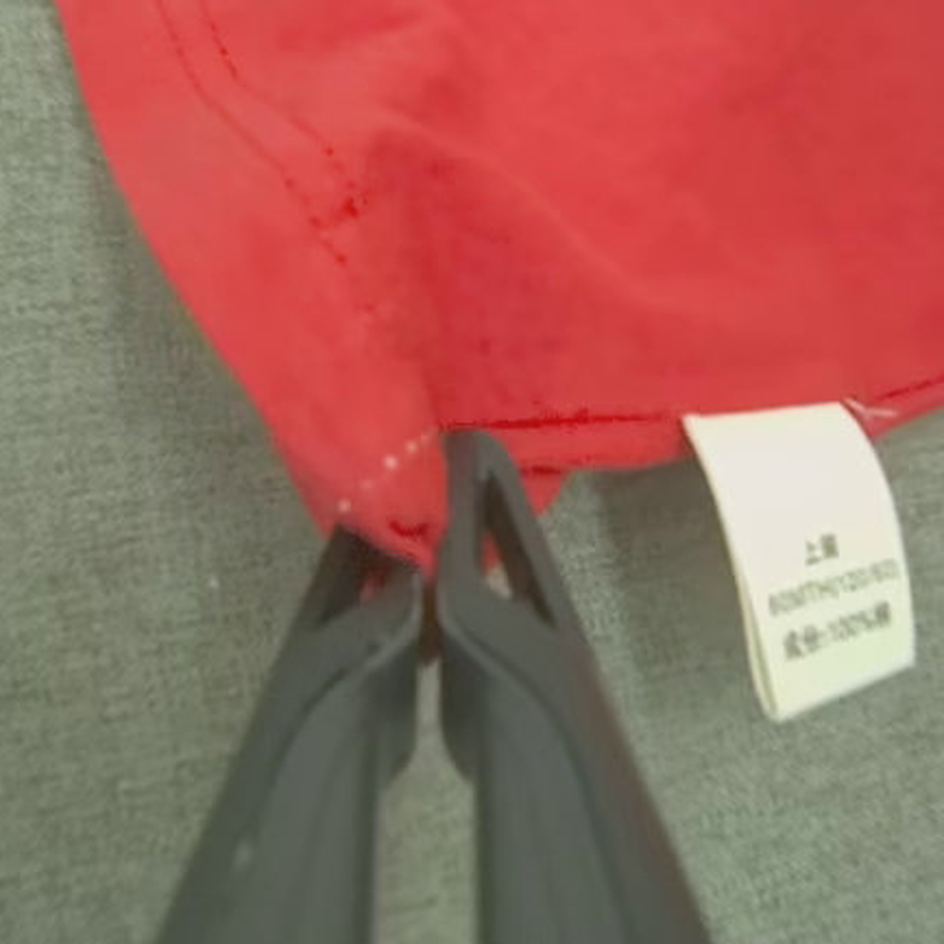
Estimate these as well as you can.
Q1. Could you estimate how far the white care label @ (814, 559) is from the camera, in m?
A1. 0.106 m.

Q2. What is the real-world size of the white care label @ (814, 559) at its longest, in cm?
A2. 3.0 cm.

